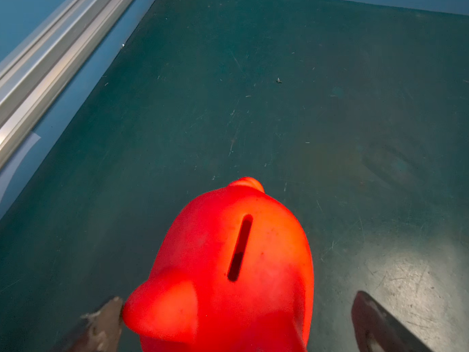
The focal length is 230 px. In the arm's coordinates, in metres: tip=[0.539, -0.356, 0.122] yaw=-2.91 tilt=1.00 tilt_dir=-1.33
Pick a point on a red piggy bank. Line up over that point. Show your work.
Red piggy bank: pixel (223, 299)
Where the gripper would land: (237, 287)
Offset right in the image ≈ -0.005 m
Offset up in the image ≈ -0.004 m
Image right, in the arm's axes = (cos(yaw), sin(yaw)) = (cos(-2.91), sin(-2.91)) = (-0.973, -0.230)
Image up, in the arm's axes = (-sin(yaw), cos(yaw)) = (0.230, -0.973)
Move = offset right × image right + offset up × image up = -0.005 × (-0.973, -0.230) + (-0.004) × (0.230, -0.973) = (0.004, 0.005) m
New position = tip + move = (0.539, -0.356) + (0.004, 0.005) = (0.543, -0.351) m
Length of the move = √(0.004² + 0.005²) = 0.006 m
Lined up before moving (within 0.02 m)? 0.006 < 0.02, so yes
